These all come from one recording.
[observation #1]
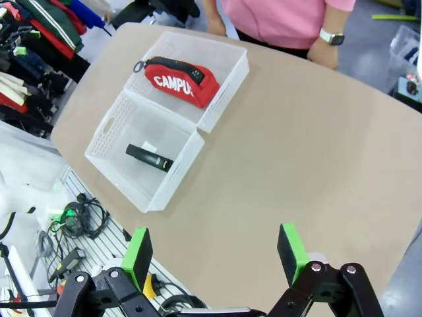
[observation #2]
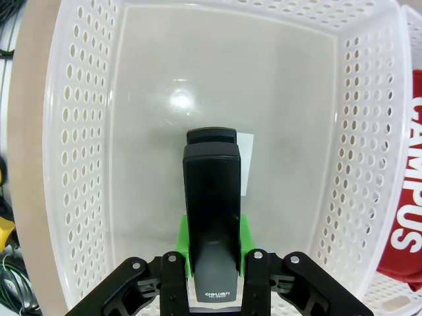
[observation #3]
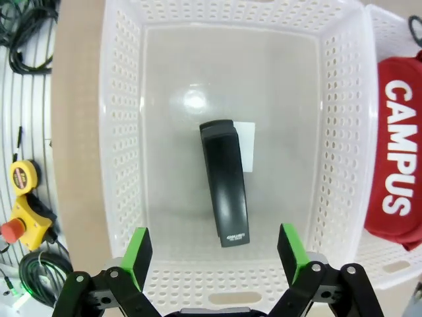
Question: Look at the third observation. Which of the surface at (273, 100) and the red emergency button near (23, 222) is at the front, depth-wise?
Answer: the surface at (273, 100)

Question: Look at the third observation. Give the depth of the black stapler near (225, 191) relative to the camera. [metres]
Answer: 0.196 m

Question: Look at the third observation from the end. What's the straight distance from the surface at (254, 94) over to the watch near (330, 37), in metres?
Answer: 0.249 m

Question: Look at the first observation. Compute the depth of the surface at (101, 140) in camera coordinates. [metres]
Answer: 0.634 m

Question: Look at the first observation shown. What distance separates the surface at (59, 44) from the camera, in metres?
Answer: 1.389 m

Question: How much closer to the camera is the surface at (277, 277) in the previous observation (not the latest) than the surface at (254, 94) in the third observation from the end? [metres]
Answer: 0.445 m

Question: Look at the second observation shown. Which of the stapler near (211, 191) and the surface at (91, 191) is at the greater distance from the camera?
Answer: the surface at (91, 191)

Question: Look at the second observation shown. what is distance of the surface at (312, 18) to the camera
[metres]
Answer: 0.159 m

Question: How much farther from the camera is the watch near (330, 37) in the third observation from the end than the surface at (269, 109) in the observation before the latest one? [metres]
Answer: 0.302 m

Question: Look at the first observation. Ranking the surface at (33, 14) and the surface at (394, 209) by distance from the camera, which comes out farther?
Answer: the surface at (33, 14)

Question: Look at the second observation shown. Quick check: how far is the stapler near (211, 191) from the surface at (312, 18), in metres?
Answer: 0.163 m

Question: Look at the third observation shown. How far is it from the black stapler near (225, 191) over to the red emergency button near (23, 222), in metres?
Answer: 0.380 m

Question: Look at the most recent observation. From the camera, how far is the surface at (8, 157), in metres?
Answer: 0.362 m

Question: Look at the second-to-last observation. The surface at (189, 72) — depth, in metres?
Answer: 0.171 m

